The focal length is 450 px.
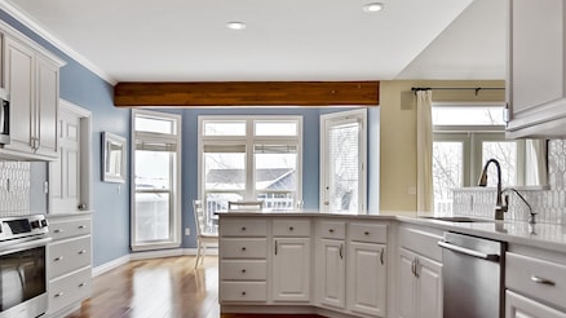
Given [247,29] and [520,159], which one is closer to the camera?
[520,159]

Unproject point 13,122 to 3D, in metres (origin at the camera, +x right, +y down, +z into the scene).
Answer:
(-1.90, -0.26, 3.10)

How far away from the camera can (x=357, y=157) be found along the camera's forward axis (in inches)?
256

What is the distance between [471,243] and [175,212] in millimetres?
5582

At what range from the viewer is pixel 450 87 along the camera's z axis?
5.98m

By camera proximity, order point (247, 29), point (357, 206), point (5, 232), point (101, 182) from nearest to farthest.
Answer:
1. point (5, 232)
2. point (247, 29)
3. point (101, 182)
4. point (357, 206)

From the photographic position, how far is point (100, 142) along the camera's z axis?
5357 mm

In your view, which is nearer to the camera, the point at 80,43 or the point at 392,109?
the point at 80,43

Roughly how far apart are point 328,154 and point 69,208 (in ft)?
12.5

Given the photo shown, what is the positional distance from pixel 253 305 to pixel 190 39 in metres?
2.54

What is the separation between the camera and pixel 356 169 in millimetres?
6513

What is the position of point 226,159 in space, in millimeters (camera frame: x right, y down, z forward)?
(-915, 15, 7195)

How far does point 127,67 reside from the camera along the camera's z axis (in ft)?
17.2

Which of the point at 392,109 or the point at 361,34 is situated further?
the point at 392,109

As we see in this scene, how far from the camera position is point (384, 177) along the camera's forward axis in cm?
583

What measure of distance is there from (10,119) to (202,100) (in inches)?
117

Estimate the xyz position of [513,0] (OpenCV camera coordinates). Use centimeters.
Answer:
(112, -77, 226)

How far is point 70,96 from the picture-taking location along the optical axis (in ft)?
15.0

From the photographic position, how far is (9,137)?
3011 millimetres

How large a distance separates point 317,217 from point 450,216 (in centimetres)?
101

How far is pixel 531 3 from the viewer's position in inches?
82.0

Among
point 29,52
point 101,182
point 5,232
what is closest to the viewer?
point 5,232

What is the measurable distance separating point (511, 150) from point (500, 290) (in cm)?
224
